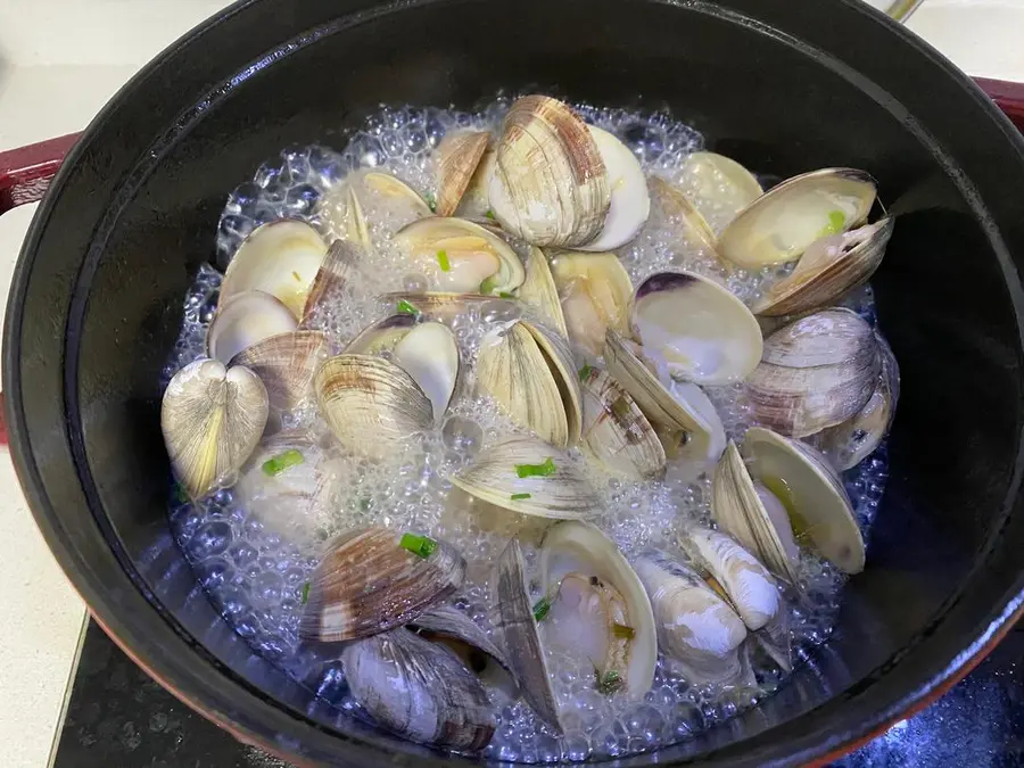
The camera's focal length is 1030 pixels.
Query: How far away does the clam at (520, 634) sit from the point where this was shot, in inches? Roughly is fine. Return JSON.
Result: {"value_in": 11}
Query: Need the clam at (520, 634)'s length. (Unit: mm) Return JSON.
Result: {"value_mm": 53}
